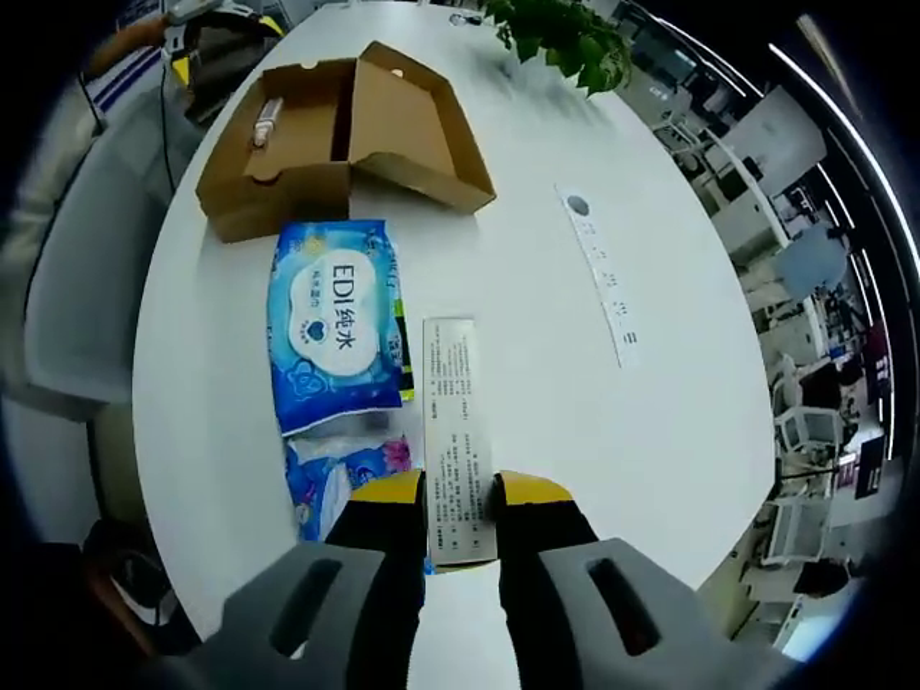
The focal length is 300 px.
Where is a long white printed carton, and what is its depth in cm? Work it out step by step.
Position in the image: (457, 431)
Edge pixels: (425, 443), (488, 441)
Apparent size = sqrt((488 - 425)^2 + (443 - 441)^2) = 63 px
Actual size ≈ 2.6 cm
Distance = focal length * actual size / apparent size = 300 * 2.6 / 63 = 12.4 cm
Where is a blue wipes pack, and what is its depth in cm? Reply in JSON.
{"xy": [332, 338], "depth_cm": 22.0}
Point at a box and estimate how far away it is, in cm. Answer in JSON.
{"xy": [324, 137], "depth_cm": 32.2}
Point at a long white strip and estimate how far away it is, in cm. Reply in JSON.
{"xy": [604, 273], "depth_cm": 37.0}
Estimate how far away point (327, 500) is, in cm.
16.6
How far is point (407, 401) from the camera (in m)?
0.257
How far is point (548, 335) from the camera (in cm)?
31.5
